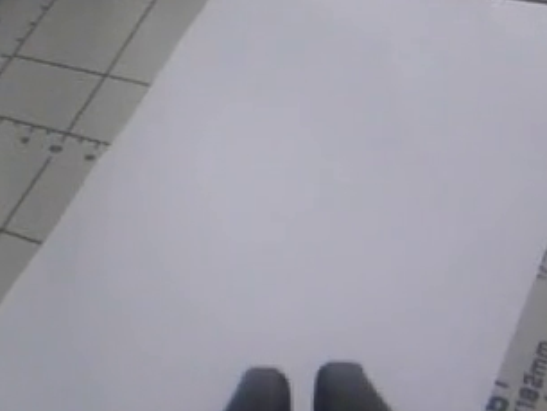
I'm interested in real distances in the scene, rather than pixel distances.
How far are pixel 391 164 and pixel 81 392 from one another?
0.083m

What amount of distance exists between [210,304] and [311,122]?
0.052 meters

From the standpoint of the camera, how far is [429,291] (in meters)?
0.177

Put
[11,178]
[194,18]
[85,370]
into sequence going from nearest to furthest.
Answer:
[85,370] < [11,178] < [194,18]

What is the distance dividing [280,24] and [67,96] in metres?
0.059

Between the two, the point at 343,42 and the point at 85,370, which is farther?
the point at 343,42

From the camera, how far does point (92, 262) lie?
0.658 feet

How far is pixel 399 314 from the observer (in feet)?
0.575

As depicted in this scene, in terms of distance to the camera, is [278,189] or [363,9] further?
[363,9]

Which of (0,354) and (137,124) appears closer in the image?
(0,354)

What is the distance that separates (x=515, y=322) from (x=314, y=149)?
64 mm

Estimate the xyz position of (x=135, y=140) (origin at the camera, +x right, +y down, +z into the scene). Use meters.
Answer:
(-0.034, -0.016, 0.220)

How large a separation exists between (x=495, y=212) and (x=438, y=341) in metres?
0.033

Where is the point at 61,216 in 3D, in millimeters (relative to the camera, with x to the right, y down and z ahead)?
(-50, 3, 210)

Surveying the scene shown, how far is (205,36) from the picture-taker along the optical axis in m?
0.236

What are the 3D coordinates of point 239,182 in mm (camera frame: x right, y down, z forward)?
(-8, -5, 205)

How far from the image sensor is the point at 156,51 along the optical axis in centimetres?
23.6

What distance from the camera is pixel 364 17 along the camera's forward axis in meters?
0.228

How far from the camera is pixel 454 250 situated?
7.15 inches

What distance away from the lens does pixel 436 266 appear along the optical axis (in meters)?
0.180

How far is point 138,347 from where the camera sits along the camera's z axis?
0.185 metres

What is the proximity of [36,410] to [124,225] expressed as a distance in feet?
0.151

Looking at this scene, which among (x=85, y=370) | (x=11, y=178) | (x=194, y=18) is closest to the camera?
(x=85, y=370)
